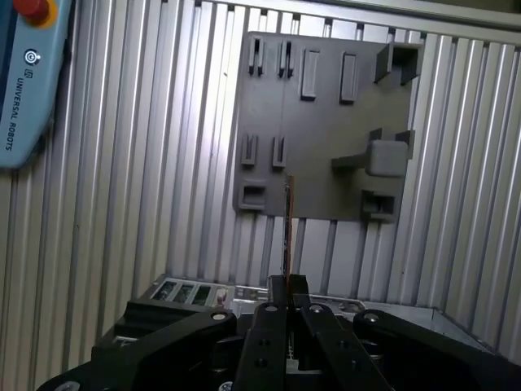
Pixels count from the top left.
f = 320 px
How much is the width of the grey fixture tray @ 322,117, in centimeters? 20.0cm
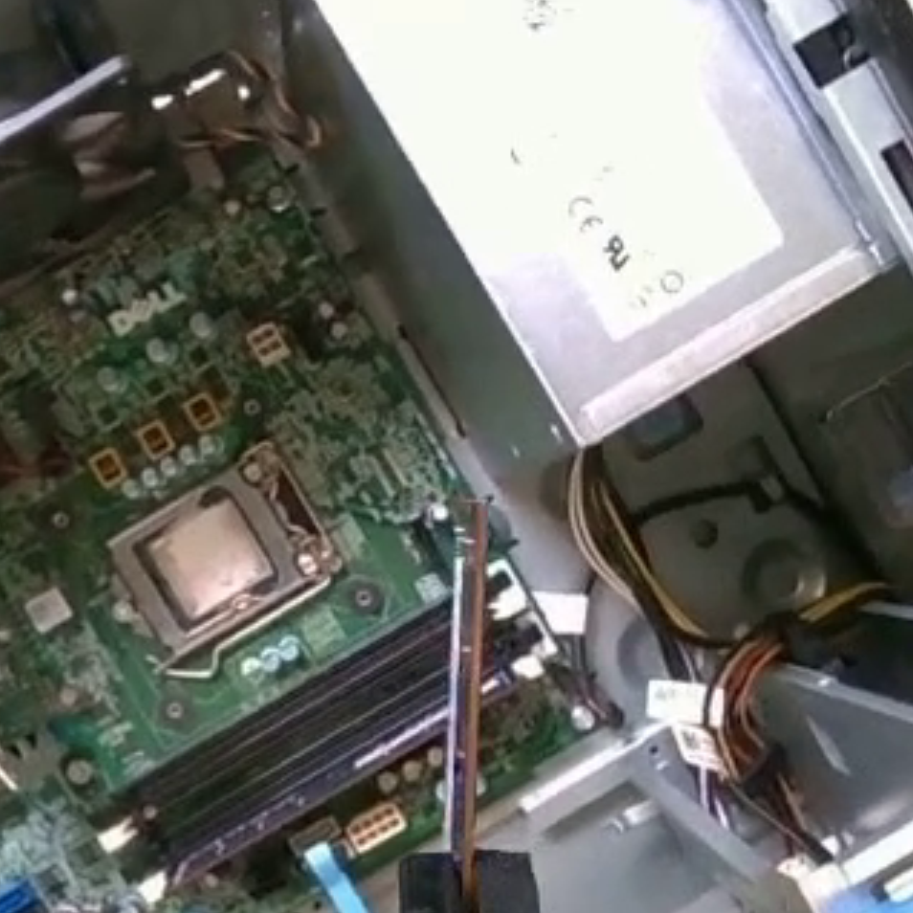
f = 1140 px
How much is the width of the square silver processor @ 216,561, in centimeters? 6.8cm
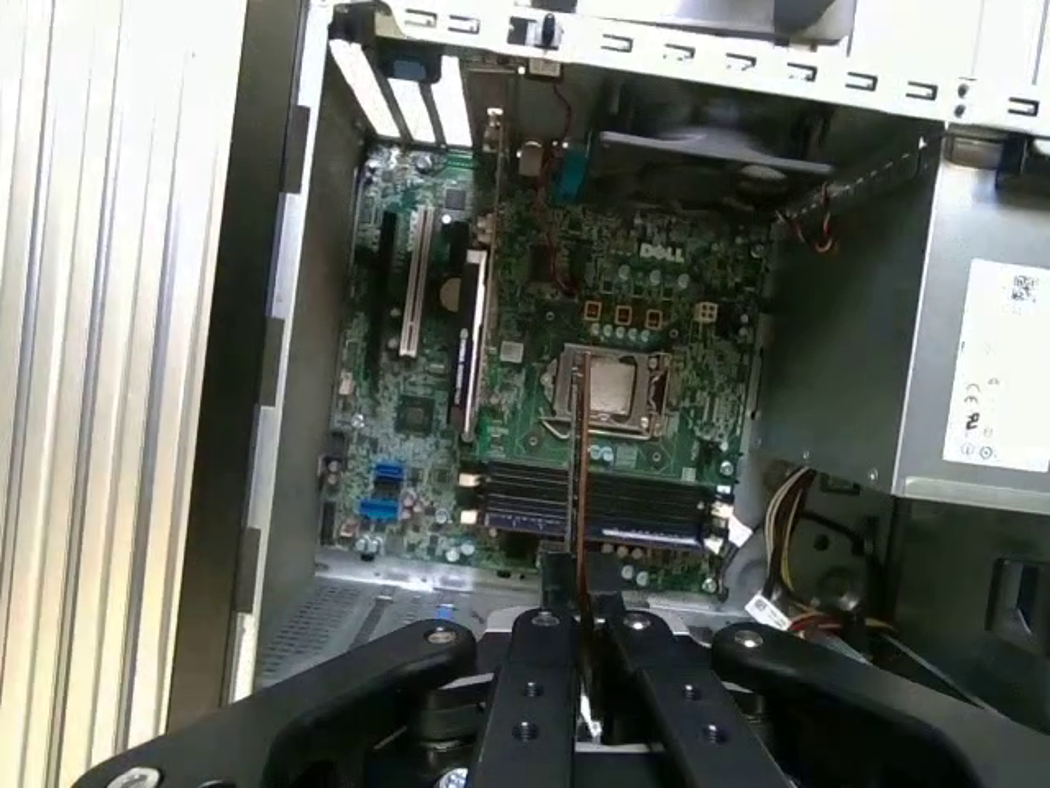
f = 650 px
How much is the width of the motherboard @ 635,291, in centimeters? 24.5cm
